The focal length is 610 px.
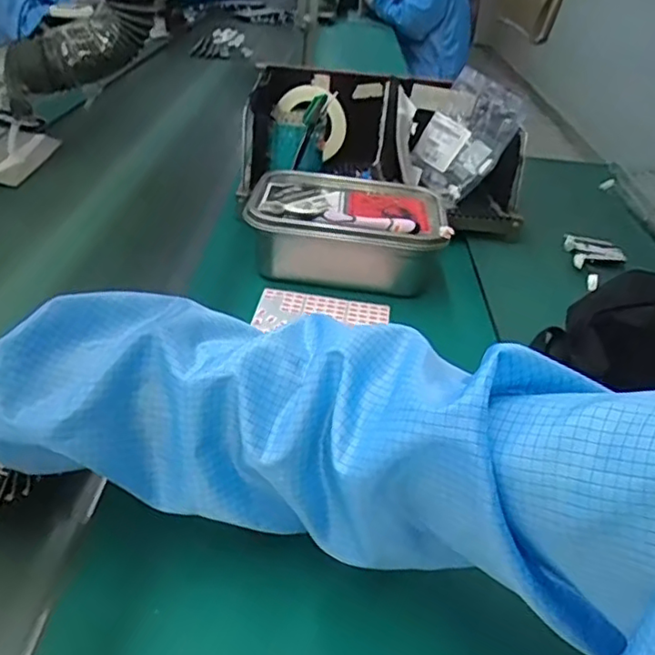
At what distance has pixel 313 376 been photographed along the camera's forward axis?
0.35 metres

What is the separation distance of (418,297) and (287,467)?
43.1 centimetres

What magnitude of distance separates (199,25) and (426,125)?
1596 millimetres

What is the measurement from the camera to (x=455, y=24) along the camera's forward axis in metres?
2.42

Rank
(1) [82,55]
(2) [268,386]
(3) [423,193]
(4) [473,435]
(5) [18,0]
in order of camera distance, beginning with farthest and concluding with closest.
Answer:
(5) [18,0], (1) [82,55], (3) [423,193], (2) [268,386], (4) [473,435]

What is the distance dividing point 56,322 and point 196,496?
0.14m

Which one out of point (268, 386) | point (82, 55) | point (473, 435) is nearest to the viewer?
point (473, 435)

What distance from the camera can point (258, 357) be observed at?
1.183ft

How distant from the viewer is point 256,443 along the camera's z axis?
0.35 m

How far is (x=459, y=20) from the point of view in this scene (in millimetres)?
2428

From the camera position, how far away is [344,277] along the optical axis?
73.4cm

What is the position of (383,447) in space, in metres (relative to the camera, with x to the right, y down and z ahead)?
(0.027, 0.058, 0.299)

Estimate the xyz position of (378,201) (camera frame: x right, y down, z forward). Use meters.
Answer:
(0.065, -0.159, 0.771)

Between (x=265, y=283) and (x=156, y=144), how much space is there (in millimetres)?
783

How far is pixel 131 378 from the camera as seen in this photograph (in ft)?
1.21

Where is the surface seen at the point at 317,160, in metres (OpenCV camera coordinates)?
(-0.014, -0.236, 0.867)

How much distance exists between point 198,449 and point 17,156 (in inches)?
31.86

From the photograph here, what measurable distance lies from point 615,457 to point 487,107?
0.73m

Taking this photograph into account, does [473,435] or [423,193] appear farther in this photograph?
[423,193]

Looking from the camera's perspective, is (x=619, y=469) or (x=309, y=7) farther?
(x=309, y=7)

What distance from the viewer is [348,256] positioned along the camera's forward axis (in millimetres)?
708

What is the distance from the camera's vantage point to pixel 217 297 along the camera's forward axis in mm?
771
